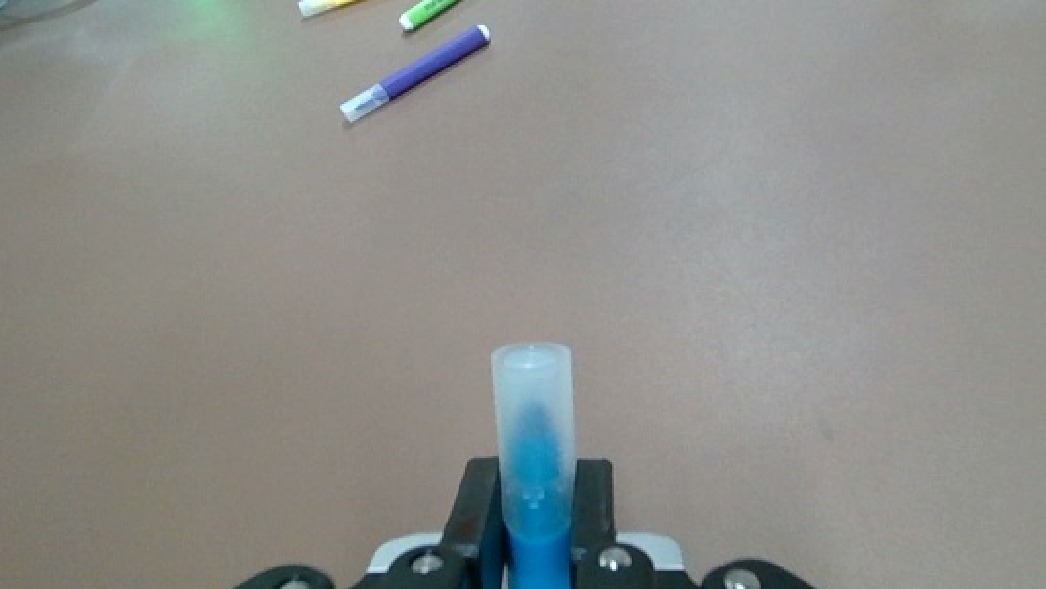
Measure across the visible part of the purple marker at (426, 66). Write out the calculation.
True size: about 12.9 cm
Edge pixels: (345, 114), (487, 31)
Size in the image = sqrt((487 - 345)^2 + (114 - 31)^2) = 164 px
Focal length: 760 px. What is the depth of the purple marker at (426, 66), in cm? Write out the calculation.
Depth = focal length * true size / size in the image = 760 * 12.9 / 164 = 59.8 cm
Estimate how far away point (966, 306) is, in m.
0.347
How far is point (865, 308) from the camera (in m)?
0.359
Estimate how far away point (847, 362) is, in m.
0.341
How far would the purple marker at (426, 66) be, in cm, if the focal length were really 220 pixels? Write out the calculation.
Depth = focal length * true size / size in the image = 220 * 12.9 / 164 = 17.3 cm
